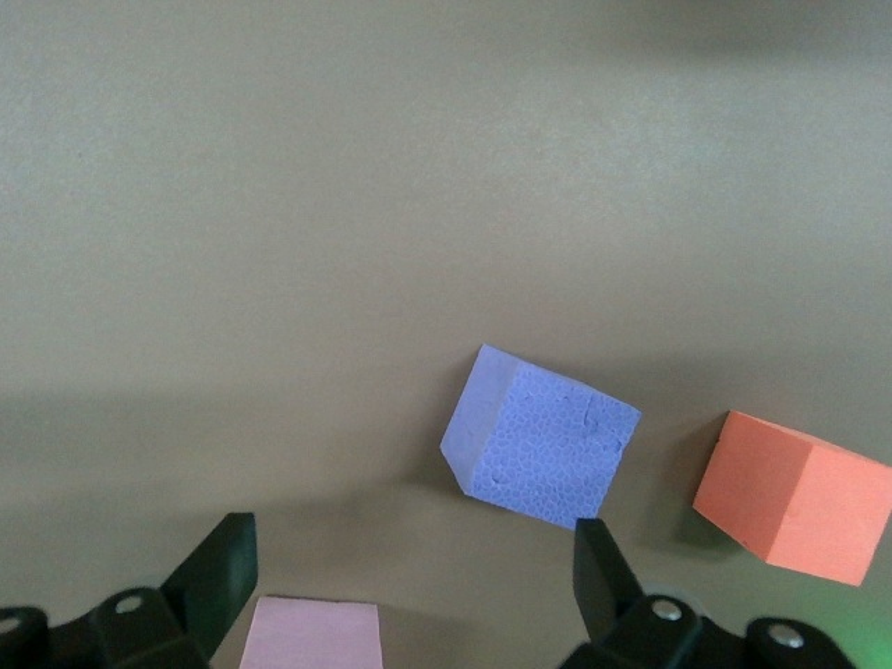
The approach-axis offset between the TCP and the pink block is 8.1 cm.
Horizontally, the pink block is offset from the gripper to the left.
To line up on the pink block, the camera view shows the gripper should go down.
